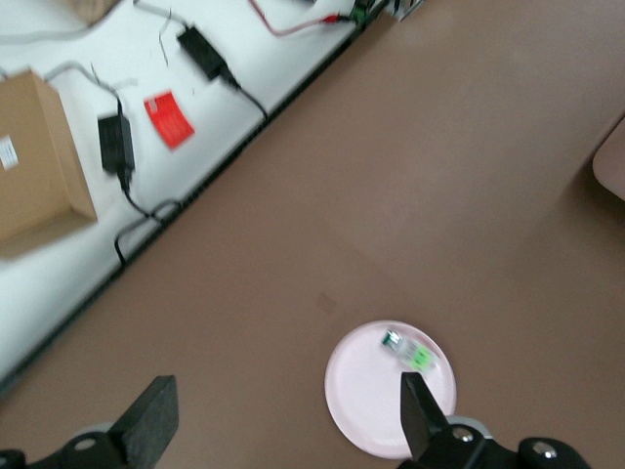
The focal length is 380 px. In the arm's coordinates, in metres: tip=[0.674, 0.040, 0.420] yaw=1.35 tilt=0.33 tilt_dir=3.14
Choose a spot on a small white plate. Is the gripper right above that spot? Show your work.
Small white plate: at (363, 371)
Where the gripper would land: (331, 342)
Gap right in the picture ≈ 0.047 m
Gap up in the picture ≈ -0.043 m
Picture right, in the arm's axes = (cos(yaw), sin(yaw)) = (cos(1.35), sin(1.35)) = (0.219, 0.976)
Picture up, in the arm's axes = (-sin(yaw), cos(yaw)) = (-0.976, 0.219)
Move = gap right × picture right + gap up × picture up = 0.047 × (0.219, 0.976) + (-0.043) × (-0.976, 0.219) = (0.052, 0.036) m
Goal = tip + move = (0.674, 0.040) + (0.052, 0.036) = (0.726, 0.076) m
Length of the move = √(0.052² + 0.036²) = 0.063 m
Lined up (within 0.02 m)? 0.063 ≥ 0.02, so no
